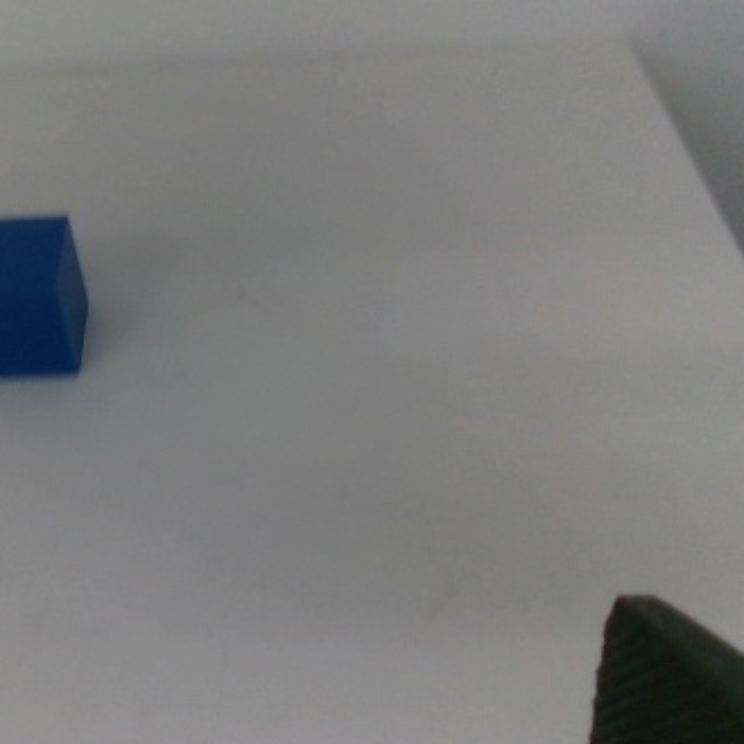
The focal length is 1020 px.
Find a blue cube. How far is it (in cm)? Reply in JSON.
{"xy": [7, 290], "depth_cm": 40.2}
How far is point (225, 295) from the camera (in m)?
0.459
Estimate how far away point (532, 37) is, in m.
0.608
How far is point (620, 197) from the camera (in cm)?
48.9
